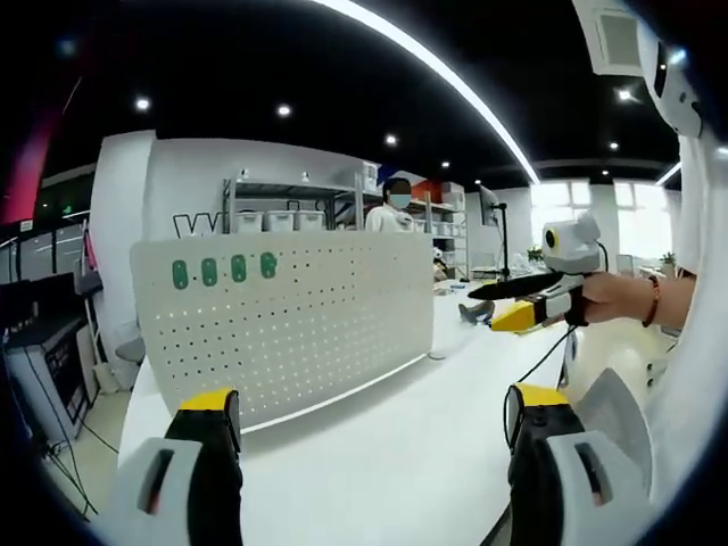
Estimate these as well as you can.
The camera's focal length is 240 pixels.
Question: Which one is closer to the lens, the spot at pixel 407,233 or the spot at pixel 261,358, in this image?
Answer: spot at pixel 261,358

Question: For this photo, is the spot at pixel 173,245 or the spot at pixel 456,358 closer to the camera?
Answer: spot at pixel 173,245

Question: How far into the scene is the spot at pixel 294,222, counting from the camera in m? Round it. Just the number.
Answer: 2.36

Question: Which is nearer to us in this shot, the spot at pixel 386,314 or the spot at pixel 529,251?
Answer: spot at pixel 386,314

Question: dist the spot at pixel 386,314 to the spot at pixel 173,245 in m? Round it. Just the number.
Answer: 0.48

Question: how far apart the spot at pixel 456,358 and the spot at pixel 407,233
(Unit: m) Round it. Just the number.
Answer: 0.40

